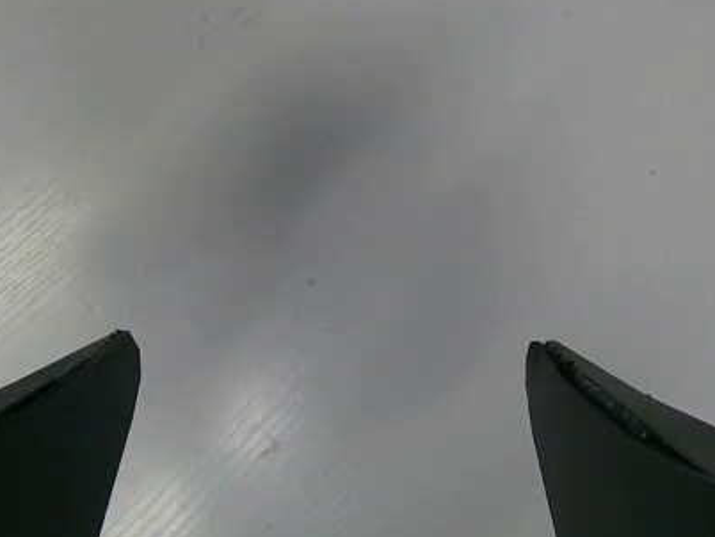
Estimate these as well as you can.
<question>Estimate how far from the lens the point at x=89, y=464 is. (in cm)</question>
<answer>12.4</answer>
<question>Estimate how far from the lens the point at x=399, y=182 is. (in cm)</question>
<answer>31.3</answer>
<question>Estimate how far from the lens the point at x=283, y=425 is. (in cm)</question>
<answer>30.8</answer>
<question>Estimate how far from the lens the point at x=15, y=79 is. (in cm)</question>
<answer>26.6</answer>
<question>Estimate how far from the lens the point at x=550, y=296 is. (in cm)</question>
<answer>33.9</answer>
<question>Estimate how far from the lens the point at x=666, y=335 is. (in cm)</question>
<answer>36.1</answer>
